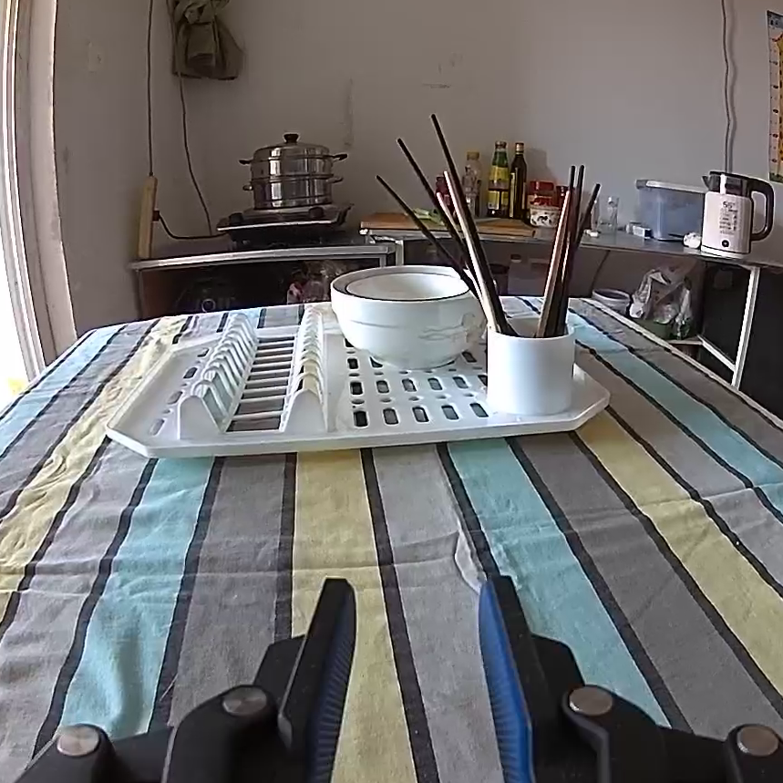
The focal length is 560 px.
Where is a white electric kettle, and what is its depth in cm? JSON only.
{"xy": [728, 231], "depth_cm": 125.2}
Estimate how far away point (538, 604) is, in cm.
25.3
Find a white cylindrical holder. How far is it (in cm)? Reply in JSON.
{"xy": [530, 371], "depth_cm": 39.5}
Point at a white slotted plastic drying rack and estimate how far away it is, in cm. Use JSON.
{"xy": [247, 387], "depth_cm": 47.7}
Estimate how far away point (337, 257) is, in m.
1.33
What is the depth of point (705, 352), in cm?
167.6
